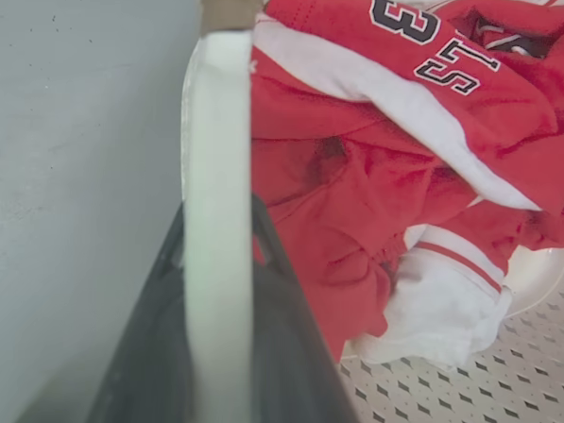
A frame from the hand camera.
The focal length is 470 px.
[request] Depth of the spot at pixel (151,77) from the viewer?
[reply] 426 mm.
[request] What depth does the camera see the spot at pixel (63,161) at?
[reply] 410 mm.
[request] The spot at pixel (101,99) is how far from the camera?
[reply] 415 mm.
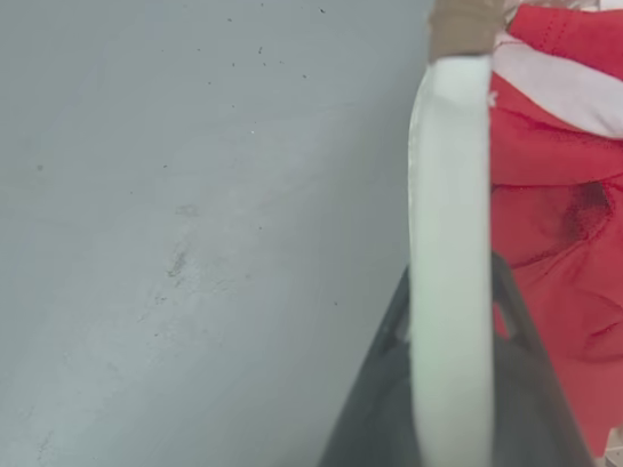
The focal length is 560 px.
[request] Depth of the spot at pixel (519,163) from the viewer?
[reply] 191 mm.
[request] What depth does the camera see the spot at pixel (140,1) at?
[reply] 466 mm.
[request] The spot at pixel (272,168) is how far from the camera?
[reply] 460 mm.
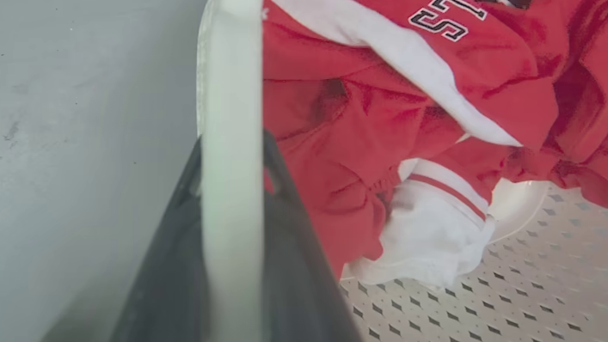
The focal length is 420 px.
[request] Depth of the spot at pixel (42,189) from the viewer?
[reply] 399 mm.
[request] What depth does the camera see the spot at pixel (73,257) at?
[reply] 407 mm.
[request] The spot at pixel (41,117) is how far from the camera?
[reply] 388 mm.
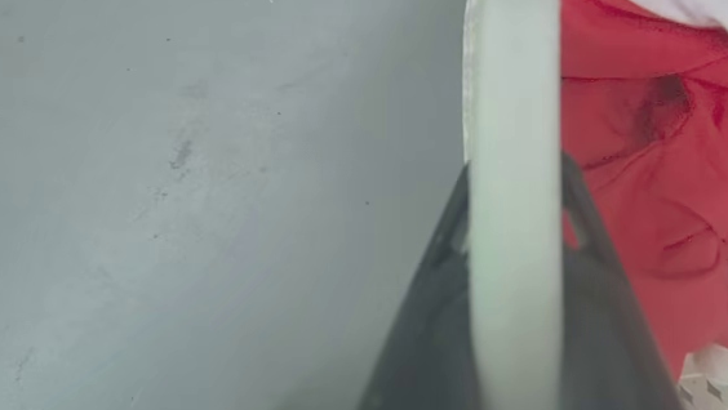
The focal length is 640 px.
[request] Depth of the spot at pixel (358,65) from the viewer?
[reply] 445 mm.
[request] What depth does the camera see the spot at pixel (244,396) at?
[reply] 485 mm.
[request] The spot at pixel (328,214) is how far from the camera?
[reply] 448 mm.
